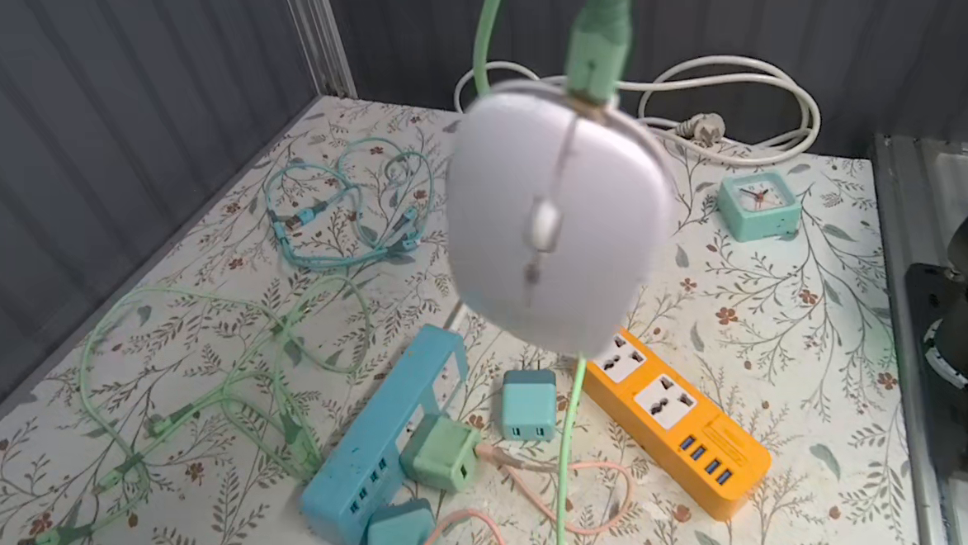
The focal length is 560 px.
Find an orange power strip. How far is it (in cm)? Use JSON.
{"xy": [701, 447], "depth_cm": 38.1}
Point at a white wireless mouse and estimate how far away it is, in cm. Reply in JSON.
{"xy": [559, 185], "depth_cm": 11.1}
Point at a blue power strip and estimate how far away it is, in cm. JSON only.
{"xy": [355, 485], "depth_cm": 35.1}
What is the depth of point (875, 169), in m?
0.61
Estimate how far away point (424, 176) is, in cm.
64.7
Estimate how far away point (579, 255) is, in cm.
11.6
